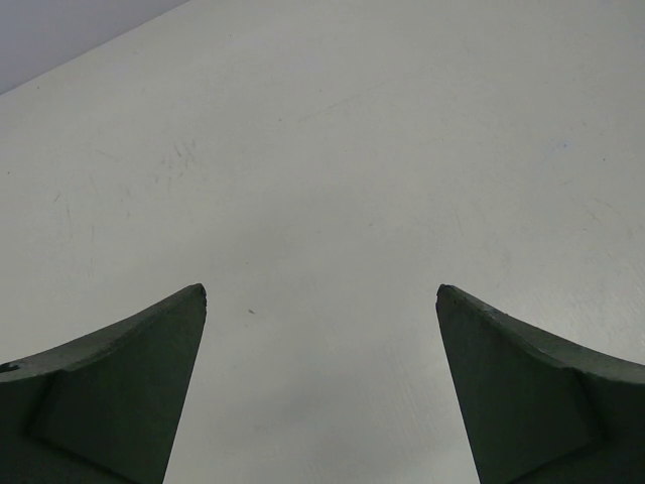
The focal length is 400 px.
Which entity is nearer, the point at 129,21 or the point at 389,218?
the point at 389,218

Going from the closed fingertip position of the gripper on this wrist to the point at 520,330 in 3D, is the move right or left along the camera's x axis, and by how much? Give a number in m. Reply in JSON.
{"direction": "right", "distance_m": 0.050}

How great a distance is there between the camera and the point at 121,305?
393 millimetres

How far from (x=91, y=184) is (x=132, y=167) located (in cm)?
5.4

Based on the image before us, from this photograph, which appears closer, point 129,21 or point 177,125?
point 177,125

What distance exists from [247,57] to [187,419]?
0.392 meters

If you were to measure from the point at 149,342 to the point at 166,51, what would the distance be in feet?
1.648

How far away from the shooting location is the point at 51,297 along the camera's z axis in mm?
415

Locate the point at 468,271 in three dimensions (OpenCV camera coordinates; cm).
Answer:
(11.9, 1.9, 32.9)

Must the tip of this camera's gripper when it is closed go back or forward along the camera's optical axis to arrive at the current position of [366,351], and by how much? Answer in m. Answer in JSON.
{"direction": "forward", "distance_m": 0.177}

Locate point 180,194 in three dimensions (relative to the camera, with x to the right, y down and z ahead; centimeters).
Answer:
(-15.3, -5.8, 42.0)

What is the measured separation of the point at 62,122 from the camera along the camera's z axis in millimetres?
496

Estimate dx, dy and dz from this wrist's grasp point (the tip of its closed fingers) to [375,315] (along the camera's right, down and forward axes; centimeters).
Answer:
(4.4, 3.9, 18.5)

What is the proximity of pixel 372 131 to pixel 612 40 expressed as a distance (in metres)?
0.236

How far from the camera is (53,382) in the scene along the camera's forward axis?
6.7 cm

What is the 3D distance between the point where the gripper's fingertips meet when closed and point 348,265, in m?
0.206

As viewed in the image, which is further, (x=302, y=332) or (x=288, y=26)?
(x=288, y=26)

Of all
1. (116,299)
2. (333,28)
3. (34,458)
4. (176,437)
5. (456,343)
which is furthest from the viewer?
(333,28)

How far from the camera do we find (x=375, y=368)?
32.1 cm

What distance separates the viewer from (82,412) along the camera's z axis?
0.074 meters

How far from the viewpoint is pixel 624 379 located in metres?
0.061

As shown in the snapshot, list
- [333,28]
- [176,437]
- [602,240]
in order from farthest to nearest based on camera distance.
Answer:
1. [333,28]
2. [176,437]
3. [602,240]

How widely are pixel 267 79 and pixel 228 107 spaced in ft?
0.179

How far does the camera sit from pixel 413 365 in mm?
315

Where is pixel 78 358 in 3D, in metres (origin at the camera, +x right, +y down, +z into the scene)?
(-0.051, 0.022, 0.080)

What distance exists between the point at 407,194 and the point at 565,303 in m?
0.156

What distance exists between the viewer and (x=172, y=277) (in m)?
0.390
